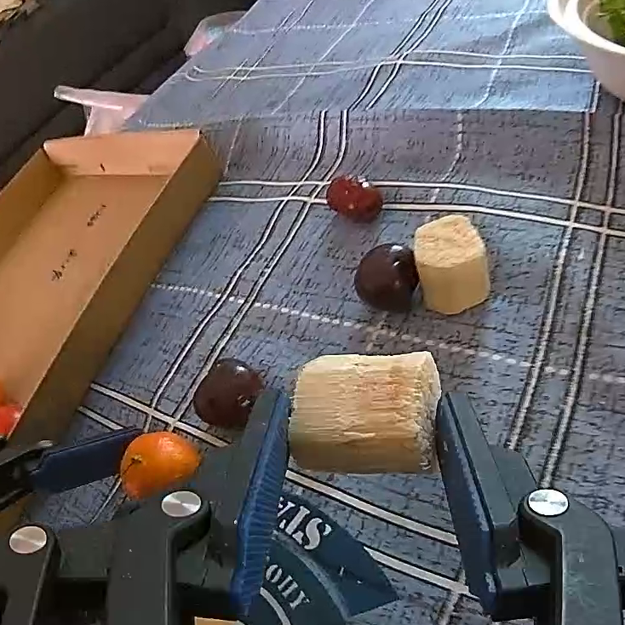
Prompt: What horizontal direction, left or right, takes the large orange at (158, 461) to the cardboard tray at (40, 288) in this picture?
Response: Left

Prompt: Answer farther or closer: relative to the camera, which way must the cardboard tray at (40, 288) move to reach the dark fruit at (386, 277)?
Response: Closer

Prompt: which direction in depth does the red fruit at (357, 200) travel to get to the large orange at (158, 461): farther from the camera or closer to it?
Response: Closer

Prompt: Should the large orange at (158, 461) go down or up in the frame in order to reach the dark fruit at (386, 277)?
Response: Up

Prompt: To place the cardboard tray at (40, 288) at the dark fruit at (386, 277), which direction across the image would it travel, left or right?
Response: Right

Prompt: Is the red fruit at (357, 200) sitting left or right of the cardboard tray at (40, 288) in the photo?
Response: Right

